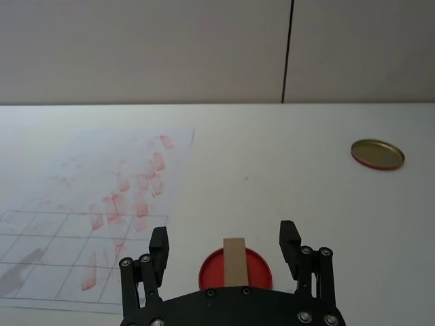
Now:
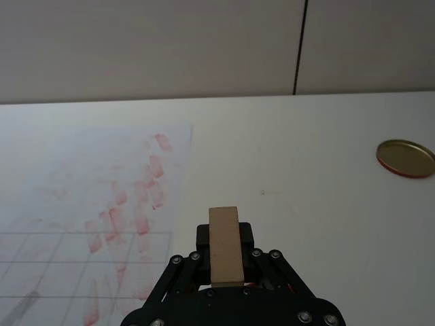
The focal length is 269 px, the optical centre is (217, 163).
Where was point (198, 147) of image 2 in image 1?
[196, 146]
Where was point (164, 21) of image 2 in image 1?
[170, 38]
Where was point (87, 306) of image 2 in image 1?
[86, 273]
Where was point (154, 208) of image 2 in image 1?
[154, 195]
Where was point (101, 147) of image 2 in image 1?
[108, 145]
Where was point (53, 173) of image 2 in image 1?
[63, 165]
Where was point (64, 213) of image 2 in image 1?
[71, 197]
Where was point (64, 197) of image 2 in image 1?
[72, 184]
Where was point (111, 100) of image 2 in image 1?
[119, 107]
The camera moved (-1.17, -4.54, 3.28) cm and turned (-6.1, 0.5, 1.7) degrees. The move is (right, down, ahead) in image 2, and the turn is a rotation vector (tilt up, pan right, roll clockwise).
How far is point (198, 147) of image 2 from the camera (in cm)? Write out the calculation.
Same point in image 1: (196, 146)
Lens distortion: small
Corrected for the turn = (196, 146) rotated by (6.1, -0.5, -1.7) degrees = (192, 118)
Disparity in y = 118 − 147 = -29 px
Pixels from centre = 118 − 163 = -45 px
Depth = (focal length × move down − pixels from centre × move ahead) ÷ disparity = (269 × (-4.54) − (-45) × 3.28) ÷ (-29) = (-1221.26 − (-147.6)) ÷ (-29) = -1073.66 ÷ (-29) = 37.0 cm
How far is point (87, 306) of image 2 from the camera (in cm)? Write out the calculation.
Same point in image 1: (86, 273)
Lens distortion: small
Corrected for the turn = (86, 273) rotated by (6.1, -0.5, -1.7) degrees = (91, 245)
Disparity in y = 245 − 306 = -61 px
Pixels from centre = 245 − 163 = 82 px
Depth = (focal length × move down − pixels from centre × move ahead) ÷ disparity = (269 × (-4.54) − 82 × 3.28) ÷ (-61) = (-1221.26 − 268.96) ÷ (-61) = -1490.22 ÷ (-61) = 24.4 cm
